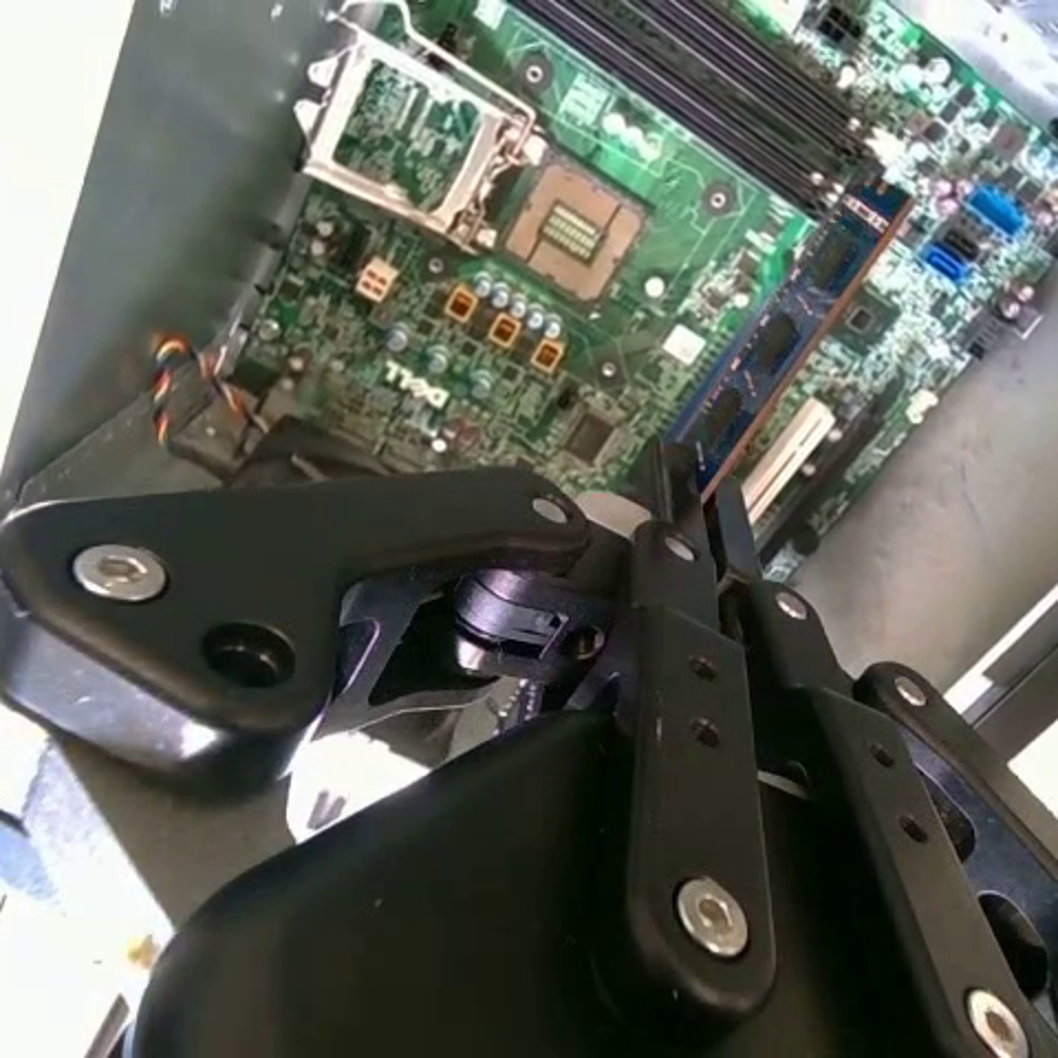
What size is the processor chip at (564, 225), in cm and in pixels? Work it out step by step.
Actual size ≈ 4.0 cm
Edges: (524, 201), (620, 260)
Size in the image = √((620 - 524)² + (260 - 201)²) = 113 px
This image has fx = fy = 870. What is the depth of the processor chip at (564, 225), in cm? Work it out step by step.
Depth = focal length · actual size / size in the image = 870 · 4.0 / 113 = 30.8 cm
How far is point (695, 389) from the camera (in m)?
0.35
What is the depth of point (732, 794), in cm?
7.6
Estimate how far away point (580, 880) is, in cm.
7.0
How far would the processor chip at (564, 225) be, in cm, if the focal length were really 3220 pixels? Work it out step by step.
Depth = focal length · actual size / size in the image = 3220 · 4.0 / 113 = 114.0 cm
